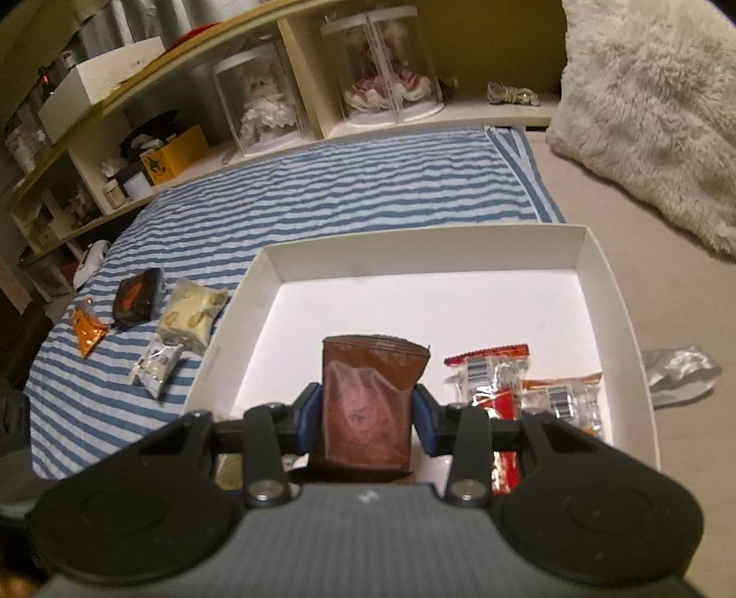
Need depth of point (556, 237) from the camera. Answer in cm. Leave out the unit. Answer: 26.5
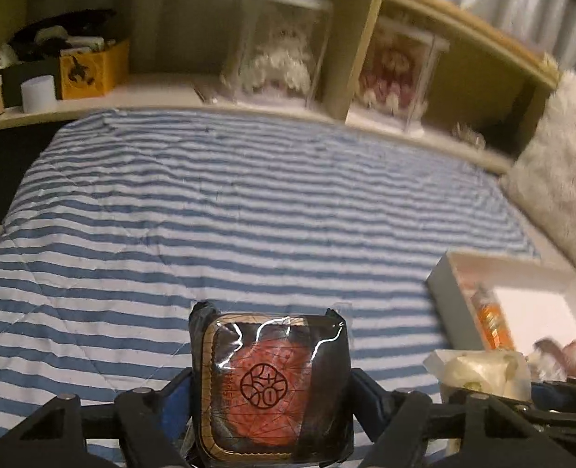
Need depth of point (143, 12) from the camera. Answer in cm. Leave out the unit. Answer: 62.7
